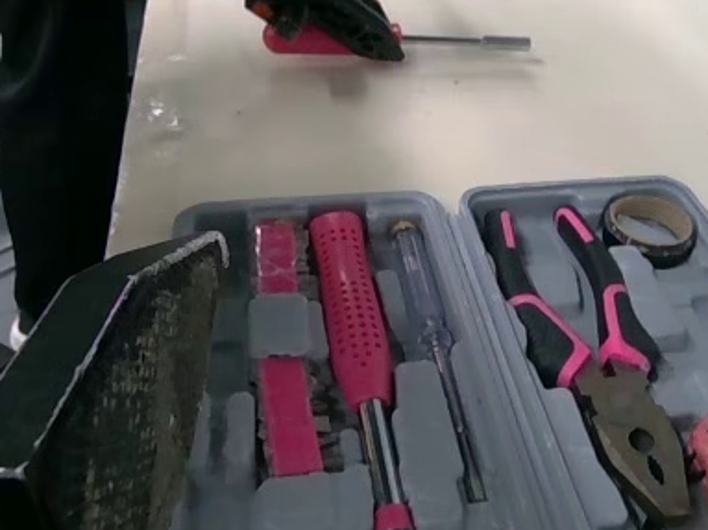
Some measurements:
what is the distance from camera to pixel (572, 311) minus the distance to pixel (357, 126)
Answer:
about -11.5 cm
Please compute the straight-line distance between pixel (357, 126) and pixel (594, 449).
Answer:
about 23.3 cm
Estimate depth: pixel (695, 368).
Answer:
about 27.4 cm
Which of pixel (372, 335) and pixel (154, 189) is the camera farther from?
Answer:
pixel (154, 189)
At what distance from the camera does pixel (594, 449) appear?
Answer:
about 24.7 cm
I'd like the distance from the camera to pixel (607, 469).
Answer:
about 24.2 cm
